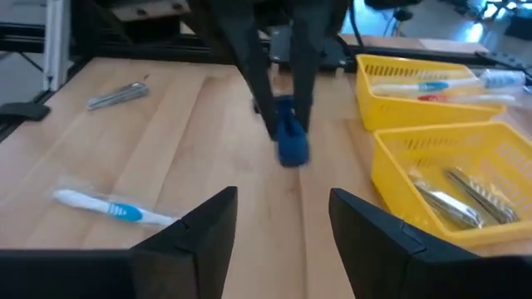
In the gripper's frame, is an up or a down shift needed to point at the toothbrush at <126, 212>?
down
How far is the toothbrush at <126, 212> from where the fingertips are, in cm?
18.2
